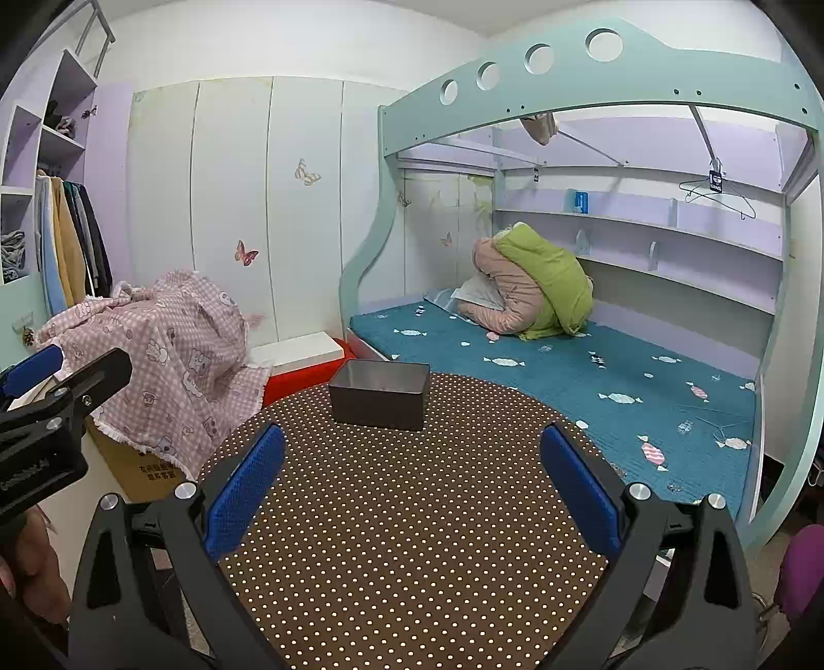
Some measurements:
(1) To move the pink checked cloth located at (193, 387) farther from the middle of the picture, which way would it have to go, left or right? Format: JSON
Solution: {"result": "left"}
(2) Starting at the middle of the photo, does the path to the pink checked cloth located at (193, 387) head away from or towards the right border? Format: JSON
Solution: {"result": "away from"}
